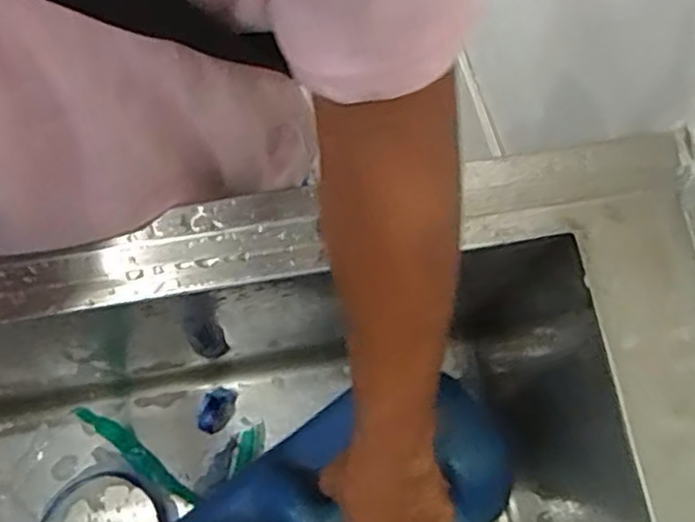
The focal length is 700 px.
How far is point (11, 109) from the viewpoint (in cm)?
27.0

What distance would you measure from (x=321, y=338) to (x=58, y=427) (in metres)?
0.310

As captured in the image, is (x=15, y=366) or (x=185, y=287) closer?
(x=185, y=287)

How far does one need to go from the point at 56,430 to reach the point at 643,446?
2.058 ft

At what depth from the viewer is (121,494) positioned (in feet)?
2.519

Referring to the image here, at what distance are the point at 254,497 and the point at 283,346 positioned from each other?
285mm

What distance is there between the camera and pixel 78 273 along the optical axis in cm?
43.7

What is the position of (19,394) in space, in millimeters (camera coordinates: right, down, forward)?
(-370, 151, 794)

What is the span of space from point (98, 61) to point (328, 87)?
0.320 feet

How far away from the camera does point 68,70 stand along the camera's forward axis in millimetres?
277

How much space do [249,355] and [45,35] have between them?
57.7 cm

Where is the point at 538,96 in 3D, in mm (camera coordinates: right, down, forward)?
(189, -162, 695)

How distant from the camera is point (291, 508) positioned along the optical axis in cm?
51.9

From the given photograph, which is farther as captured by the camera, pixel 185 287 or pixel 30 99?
pixel 185 287

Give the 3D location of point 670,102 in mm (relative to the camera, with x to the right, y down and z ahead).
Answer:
(217, -106, 472)

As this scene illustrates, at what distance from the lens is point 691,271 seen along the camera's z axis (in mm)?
447

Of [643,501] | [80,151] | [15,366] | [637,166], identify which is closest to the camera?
[80,151]

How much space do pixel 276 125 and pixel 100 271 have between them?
5.92 inches

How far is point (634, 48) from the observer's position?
490mm

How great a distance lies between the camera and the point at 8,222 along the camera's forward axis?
337 millimetres

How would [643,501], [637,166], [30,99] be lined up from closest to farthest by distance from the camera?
[30,99]
[643,501]
[637,166]

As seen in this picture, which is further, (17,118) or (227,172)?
(227,172)

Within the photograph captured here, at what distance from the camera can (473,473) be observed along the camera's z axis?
0.537m
